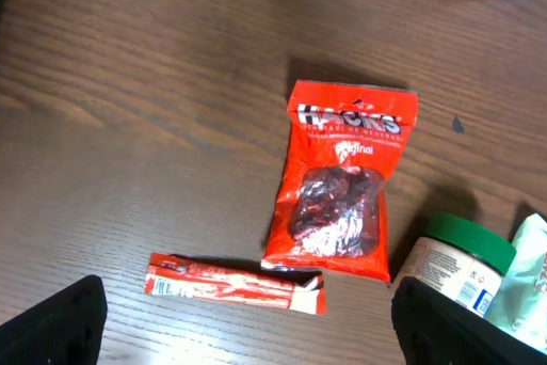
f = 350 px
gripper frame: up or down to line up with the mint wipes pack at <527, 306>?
Down.

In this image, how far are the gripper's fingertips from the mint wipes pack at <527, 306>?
12.9 inches.

